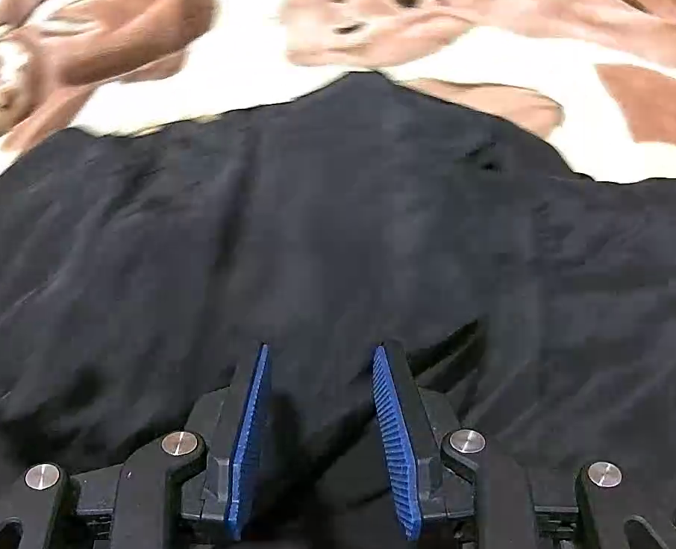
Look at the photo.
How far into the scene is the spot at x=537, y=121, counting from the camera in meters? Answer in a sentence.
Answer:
The camera is 0.286 m from the spot at x=537, y=121.
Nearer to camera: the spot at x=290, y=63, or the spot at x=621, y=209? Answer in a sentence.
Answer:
The spot at x=621, y=209 is closest.
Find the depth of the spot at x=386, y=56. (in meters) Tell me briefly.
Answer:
0.379 m, roughly.
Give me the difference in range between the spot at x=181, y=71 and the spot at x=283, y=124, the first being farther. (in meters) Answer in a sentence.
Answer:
Depth difference is 0.251 m.
